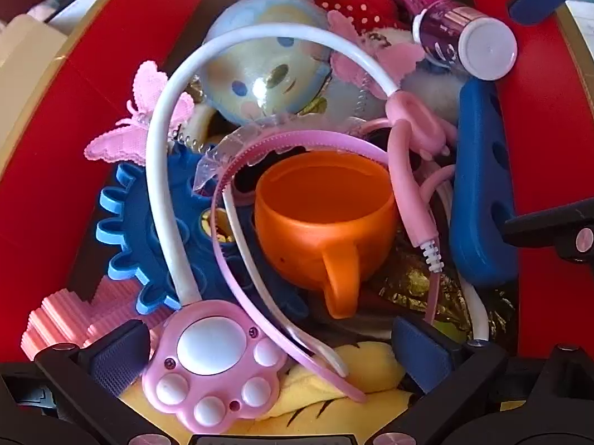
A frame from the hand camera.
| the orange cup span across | 2.7 inches |
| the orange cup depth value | 7.1 inches |
